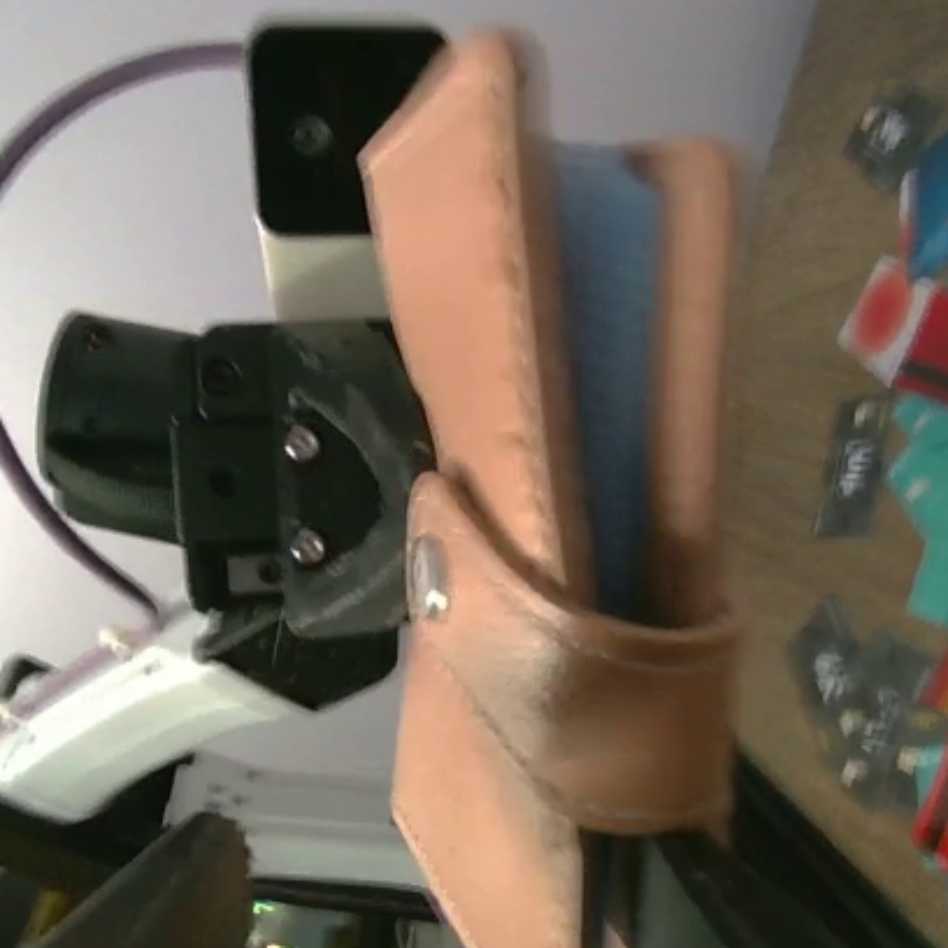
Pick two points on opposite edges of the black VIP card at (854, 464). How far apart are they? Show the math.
True size ≈ 8.1 cm
Edge pixels: (841, 535), (868, 398)
Size in pixels = √((868 − 841)² + (535 − 398)²) = 140 px
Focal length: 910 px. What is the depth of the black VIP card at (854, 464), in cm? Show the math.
Depth = focal length × true size / size in pixels = 910 × 8.1 / 140 = 52.6 cm
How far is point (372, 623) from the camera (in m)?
0.176
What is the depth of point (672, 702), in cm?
8.1
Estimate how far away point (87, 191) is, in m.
0.696
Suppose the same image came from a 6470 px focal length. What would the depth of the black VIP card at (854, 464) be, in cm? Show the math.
Depth = focal length × true size / size in pixels = 6470 × 8.1 / 140 = 374.3 cm
